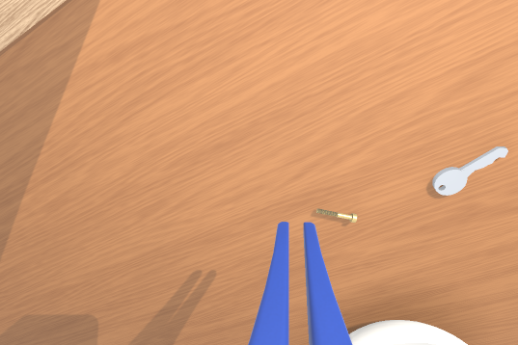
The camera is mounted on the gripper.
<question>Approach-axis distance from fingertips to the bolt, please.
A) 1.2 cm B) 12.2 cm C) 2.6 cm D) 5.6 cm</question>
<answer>D</answer>
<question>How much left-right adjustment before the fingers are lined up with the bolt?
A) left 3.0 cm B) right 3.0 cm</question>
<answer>B</answer>
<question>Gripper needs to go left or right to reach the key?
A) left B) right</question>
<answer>B</answer>
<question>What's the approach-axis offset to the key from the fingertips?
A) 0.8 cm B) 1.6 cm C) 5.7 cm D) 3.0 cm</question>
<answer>C</answer>
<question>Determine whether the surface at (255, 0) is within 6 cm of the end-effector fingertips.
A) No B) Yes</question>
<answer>A</answer>
